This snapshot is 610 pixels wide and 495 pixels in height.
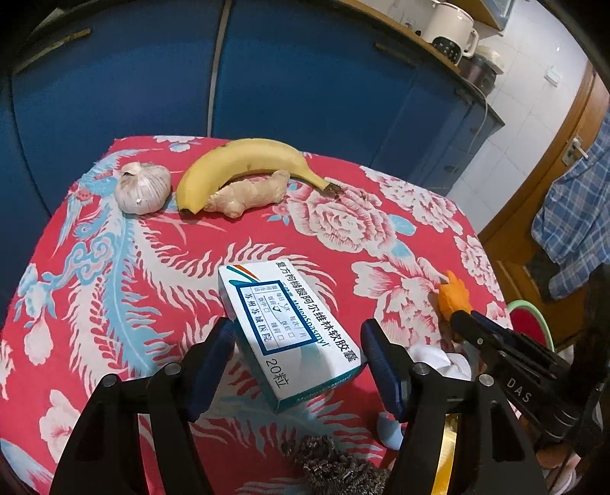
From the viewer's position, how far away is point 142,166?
15.7cm

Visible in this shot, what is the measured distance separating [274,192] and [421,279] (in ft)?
0.537

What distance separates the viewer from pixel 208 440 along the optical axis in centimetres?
9.7

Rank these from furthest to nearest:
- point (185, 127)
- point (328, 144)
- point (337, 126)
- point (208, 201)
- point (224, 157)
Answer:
point (328, 144)
point (337, 126)
point (185, 127)
point (224, 157)
point (208, 201)

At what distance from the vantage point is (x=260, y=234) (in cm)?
19.2

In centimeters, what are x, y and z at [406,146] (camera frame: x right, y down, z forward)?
(34.4, -36.7, 63.6)

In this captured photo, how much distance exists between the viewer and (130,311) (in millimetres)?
126

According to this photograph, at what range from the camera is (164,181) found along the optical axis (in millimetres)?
169

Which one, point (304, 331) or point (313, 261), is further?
point (313, 261)

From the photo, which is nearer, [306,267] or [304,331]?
[304,331]

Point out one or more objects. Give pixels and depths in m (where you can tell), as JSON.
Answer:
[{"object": "steel scourer", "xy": [332, 465]}, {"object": "medicine box", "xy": [290, 328], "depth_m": 0.114}]

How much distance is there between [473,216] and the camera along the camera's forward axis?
102.2 cm

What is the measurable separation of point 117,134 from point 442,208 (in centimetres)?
55.1

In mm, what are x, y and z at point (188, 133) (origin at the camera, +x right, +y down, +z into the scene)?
(-202, -229, 347)

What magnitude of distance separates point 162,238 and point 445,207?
1.260 ft

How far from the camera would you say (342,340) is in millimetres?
113

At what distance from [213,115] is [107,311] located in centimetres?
36.9

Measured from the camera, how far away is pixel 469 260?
0.256m
